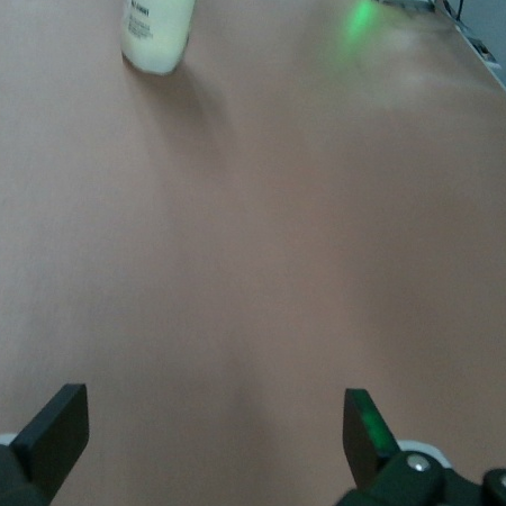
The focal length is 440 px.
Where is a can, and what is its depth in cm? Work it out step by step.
Pixel: (155, 23)
Opposite edges: (122, 12), (190, 25)
Size in the image = √((190 - 122)² + (25 - 12)²) = 69 px
Real size ≈ 7.0 cm
Depth = focal length · real size / size in the image = 440 · 7.0 / 69 = 44.6 cm
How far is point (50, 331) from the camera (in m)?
0.305
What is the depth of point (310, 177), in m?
0.481
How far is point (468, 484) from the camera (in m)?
0.103
